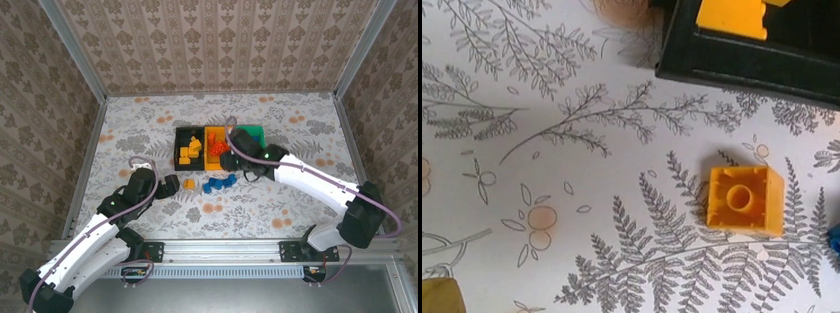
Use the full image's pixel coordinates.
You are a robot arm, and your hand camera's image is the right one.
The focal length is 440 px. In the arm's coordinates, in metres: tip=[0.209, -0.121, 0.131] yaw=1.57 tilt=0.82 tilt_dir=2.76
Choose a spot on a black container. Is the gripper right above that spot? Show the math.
Black container: at (781, 78)
Spot straight below the gripper: (583, 281)
Gap right in the image ≈ 0.091 m
Gap up in the image ≈ 0.098 m
Image right, in the arm's axes = (cos(yaw), sin(yaw)) = (cos(1.57), sin(1.57)) = (0.001, 1.000)
Image up, in the arm's axes = (-sin(yaw), cos(yaw)) = (-1.000, 0.001)
Move = gap right * image right + gap up * image up = 0.091 * (0.001, 1.000) + 0.098 * (-1.000, 0.001) = (-0.098, 0.091) m
Goal = tip + move = (0.209, -0.121) + (-0.098, 0.091) = (0.111, -0.030) m
Distance to move = sqrt((-0.098)^2 + 0.091^2) = 0.134 m
Lined up (within 0.02 m)? 0.134 >= 0.02, so no
